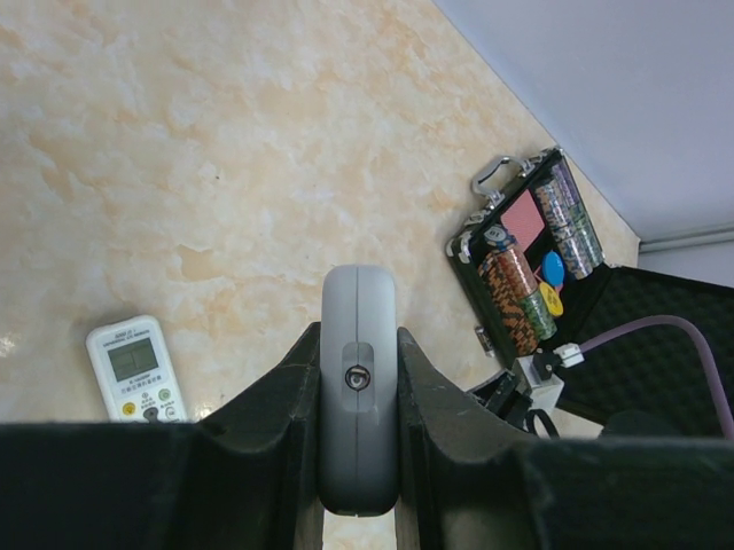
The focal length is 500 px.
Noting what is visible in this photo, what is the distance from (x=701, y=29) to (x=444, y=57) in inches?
12.31

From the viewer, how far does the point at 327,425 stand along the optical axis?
102 millimetres

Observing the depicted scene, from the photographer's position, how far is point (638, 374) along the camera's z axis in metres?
0.626

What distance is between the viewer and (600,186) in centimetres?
91.9

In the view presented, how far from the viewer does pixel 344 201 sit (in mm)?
509

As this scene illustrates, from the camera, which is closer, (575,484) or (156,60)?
(575,484)

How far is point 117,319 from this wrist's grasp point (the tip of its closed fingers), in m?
0.275

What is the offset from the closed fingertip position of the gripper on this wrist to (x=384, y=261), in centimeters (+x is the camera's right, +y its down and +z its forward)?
(2.2, -3.4, 38.6)

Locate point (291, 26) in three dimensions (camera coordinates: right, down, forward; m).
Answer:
(-0.075, -0.248, 0.490)

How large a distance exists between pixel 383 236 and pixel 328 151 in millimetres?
107

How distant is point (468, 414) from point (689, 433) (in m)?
0.586

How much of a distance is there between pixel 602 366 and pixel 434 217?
11.81 inches

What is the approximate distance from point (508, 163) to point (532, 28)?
18.0cm

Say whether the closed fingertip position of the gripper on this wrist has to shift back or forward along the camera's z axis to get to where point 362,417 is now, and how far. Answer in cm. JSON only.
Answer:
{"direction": "back", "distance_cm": 4.8}

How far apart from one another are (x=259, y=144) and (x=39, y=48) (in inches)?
6.97

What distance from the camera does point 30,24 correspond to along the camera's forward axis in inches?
13.44

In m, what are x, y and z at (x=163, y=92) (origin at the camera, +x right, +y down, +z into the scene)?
(-0.166, -0.149, 0.398)

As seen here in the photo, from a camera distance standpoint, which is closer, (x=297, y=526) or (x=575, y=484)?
(x=575, y=484)

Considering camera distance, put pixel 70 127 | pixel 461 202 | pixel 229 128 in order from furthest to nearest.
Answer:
pixel 461 202 > pixel 229 128 > pixel 70 127

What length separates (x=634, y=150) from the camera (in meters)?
0.819

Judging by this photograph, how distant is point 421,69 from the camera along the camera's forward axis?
0.613 metres

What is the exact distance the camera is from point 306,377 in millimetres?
104

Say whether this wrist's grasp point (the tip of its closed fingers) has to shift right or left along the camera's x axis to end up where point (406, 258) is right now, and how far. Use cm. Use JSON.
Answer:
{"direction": "right", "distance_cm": 4.7}

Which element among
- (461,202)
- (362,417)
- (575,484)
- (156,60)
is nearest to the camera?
(575,484)

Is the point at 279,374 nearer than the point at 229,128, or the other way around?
the point at 279,374

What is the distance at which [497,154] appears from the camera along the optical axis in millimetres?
699

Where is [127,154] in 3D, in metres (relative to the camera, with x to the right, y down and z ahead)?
(-0.184, -0.093, 0.375)
